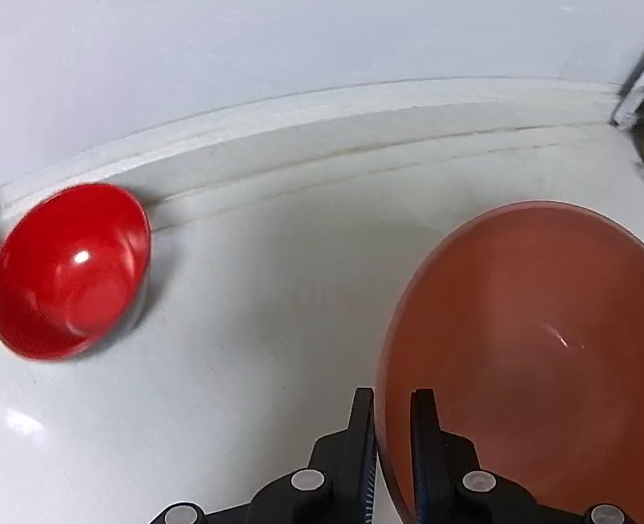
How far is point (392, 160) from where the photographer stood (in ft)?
1.19

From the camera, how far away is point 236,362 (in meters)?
0.26

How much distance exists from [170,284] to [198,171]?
93 mm

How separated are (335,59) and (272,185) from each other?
11.2 cm

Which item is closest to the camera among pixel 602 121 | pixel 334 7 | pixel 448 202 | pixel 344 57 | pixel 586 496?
pixel 586 496

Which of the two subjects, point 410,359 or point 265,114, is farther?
point 265,114

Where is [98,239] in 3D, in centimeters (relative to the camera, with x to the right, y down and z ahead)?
(-15.8, -1.8, 26.1)

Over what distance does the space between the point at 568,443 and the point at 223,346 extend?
0.21m

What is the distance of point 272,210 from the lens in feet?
1.06

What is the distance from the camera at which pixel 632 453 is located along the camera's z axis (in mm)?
113

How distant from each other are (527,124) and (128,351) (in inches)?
17.50

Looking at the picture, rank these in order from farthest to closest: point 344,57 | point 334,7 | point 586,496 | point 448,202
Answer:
point 448,202 > point 344,57 > point 334,7 > point 586,496

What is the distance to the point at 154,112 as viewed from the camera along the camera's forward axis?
10.72 inches

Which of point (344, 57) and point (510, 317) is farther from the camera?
point (344, 57)

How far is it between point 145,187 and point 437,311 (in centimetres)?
26.2

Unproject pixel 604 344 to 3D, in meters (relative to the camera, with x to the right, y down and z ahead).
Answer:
(0.112, 0.032, 0.136)

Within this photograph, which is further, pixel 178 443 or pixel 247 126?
pixel 247 126

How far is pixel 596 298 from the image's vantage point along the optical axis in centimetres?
13.4

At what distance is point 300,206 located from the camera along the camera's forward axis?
326mm

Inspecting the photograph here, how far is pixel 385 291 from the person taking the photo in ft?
0.95

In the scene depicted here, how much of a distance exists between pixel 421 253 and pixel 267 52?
0.620ft

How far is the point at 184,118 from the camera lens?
28.7 cm

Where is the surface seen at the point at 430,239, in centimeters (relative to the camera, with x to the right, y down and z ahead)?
(8.4, -1.8, 31.7)
